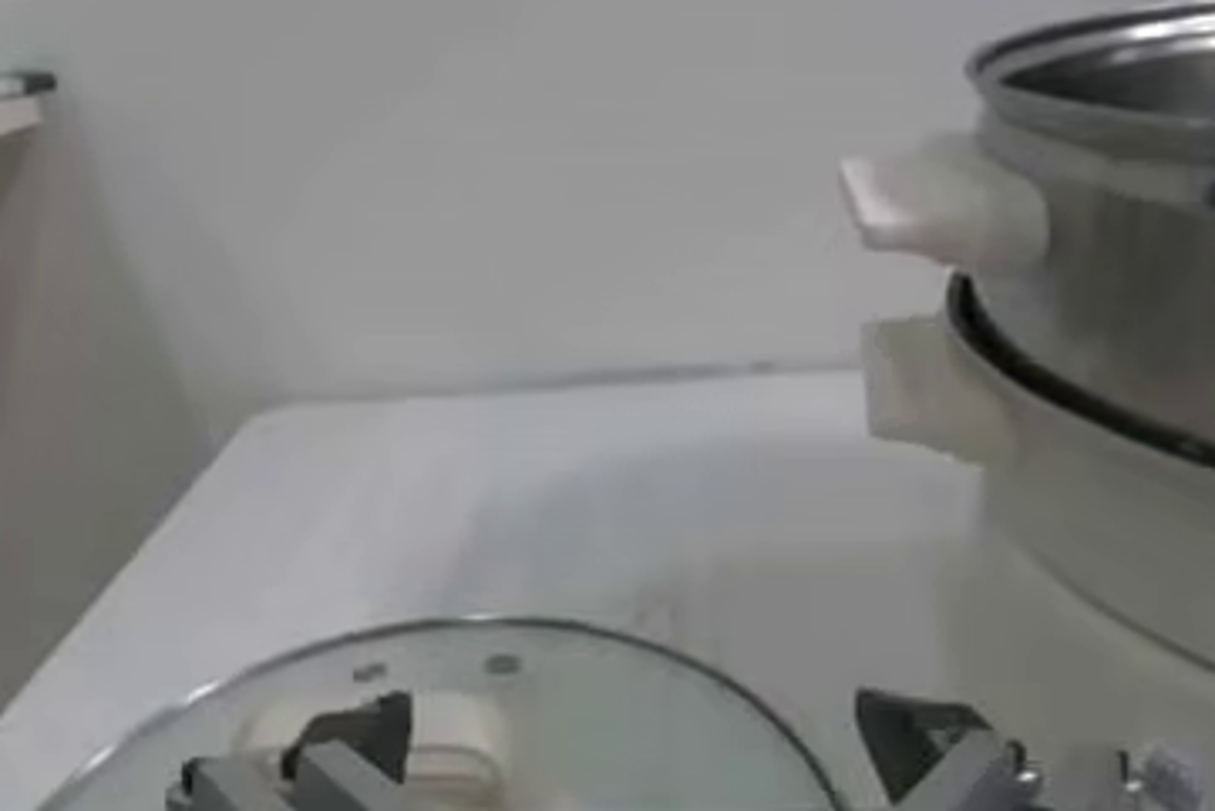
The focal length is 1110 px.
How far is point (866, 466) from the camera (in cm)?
57.1
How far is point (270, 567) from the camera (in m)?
0.541
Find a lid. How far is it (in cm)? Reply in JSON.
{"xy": [573, 718], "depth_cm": 40.9}
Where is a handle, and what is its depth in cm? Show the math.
Pixel: (940, 206)
Edge pixels: (849, 205), (1045, 205)
Apparent span = 1045 - 849 = 196 px
Actual span ≈ 5.0 cm
Distance = focal length * actual span / apparent span = 1110 * 5.0 / 196 = 28.3 cm
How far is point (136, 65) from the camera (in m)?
0.647
